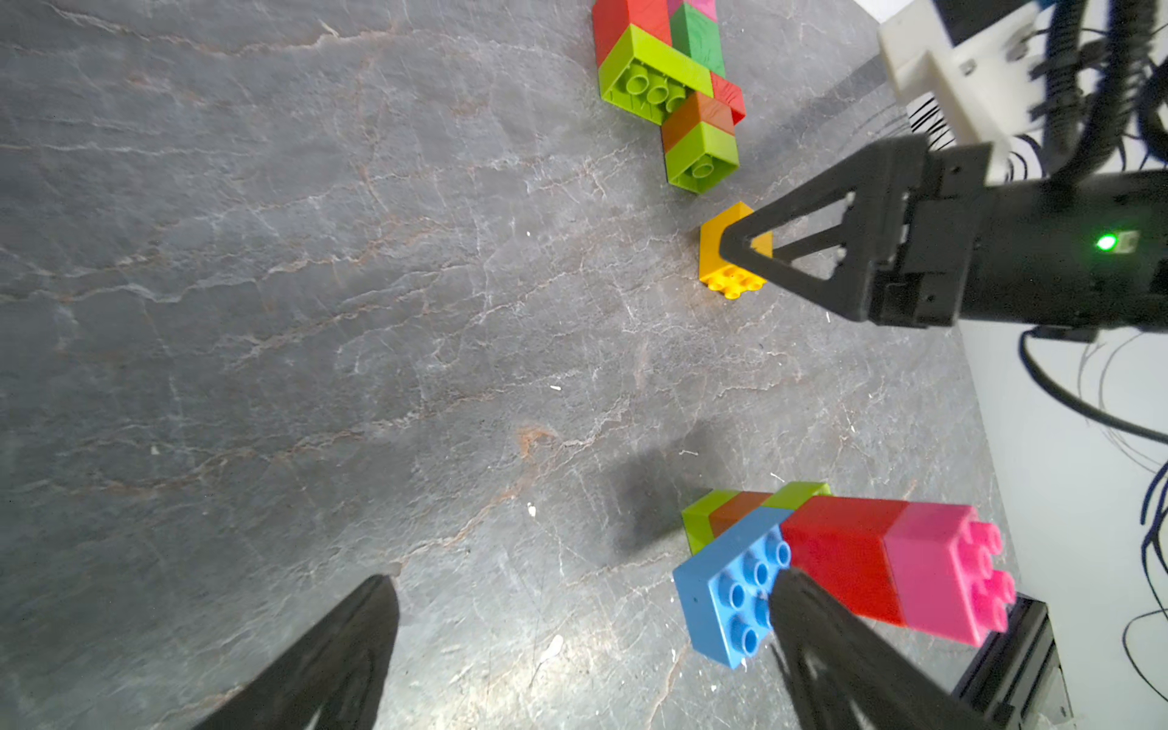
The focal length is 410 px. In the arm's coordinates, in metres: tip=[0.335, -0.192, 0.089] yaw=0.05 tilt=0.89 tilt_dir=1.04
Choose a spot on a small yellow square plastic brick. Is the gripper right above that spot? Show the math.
Small yellow square plastic brick: at (719, 275)
Spot straight below the gripper: (462, 547)
Gap right in the picture ≈ 0.147 m
Gap up in the picture ≈ 0.140 m
Picture right, in the arm's axes = (cos(yaw), sin(yaw)) = (cos(0.05), sin(0.05)) = (0.999, 0.050)
Picture up, in the arm's axes = (-sin(yaw), cos(yaw)) = (-0.050, 0.999)
Move = gap right * picture right + gap up * picture up = 0.147 * (0.999, 0.050) + 0.140 * (-0.050, 0.999) = (0.140, 0.147) m
Target = tip + move = (0.335, -0.192) + (0.140, 0.147) = (0.475, -0.045) m
Distance to move = sqrt(0.140^2 + 0.147^2) = 0.203 m
Lined up (within 0.02 m)? 0.203 >= 0.02, so no
